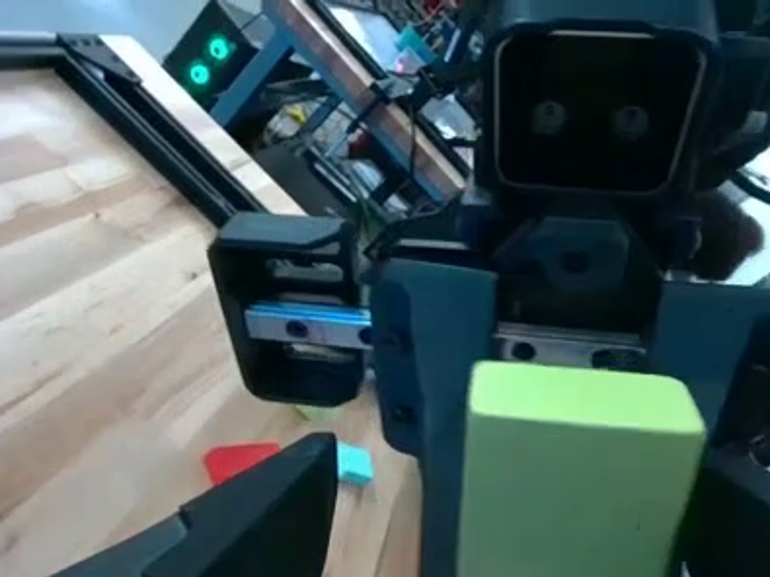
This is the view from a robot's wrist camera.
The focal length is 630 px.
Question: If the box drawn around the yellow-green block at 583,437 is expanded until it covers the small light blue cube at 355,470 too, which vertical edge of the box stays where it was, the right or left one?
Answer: right

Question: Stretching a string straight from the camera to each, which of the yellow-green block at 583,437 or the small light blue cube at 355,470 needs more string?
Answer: the small light blue cube

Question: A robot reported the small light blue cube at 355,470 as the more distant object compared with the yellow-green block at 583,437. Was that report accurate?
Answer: yes

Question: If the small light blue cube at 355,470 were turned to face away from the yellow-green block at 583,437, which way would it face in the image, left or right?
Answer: left

